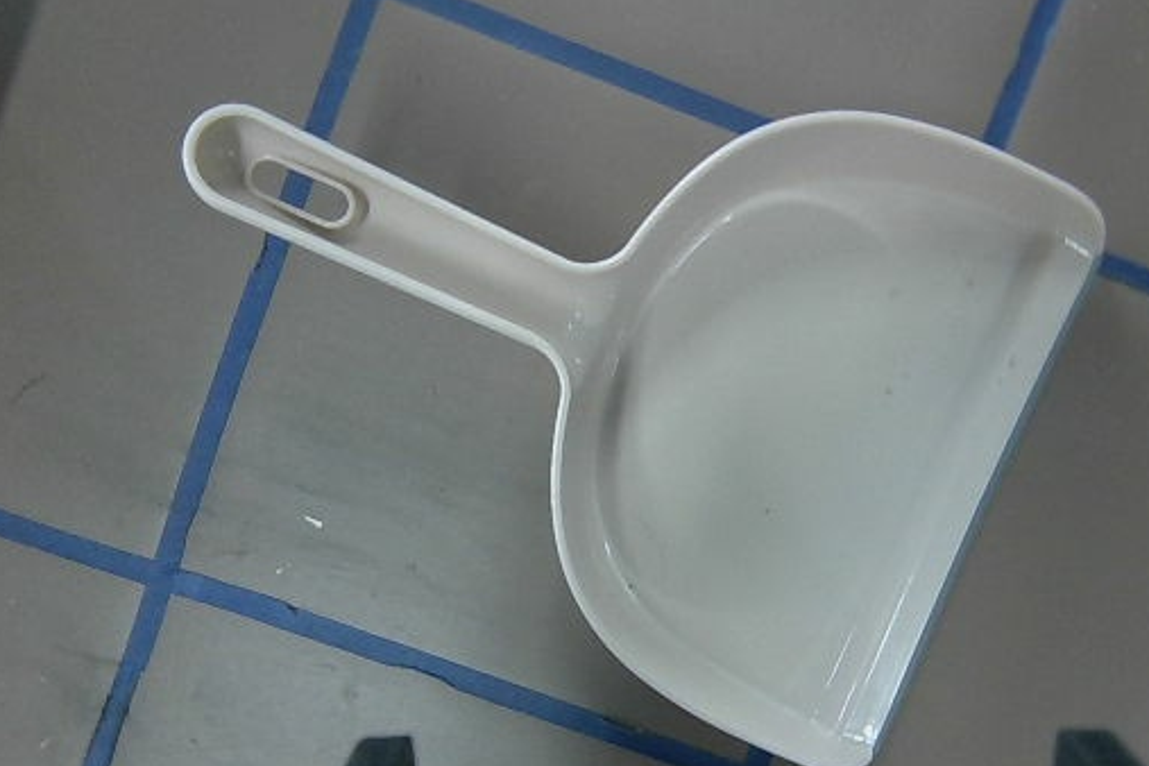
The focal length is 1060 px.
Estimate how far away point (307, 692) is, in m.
0.407
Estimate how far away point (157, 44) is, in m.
0.388
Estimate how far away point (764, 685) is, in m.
0.406
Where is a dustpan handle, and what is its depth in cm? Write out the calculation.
Location: (363, 218)
Opposite edges: (185, 135), (594, 327)
Span in pixels = sqrt((594 - 185)^2 + (327 - 135)^2) = 452 px
Actual span: about 13.0 cm
Depth = focal length * actual span / span in pixels = 1060 * 13.0 / 452 = 30.5 cm
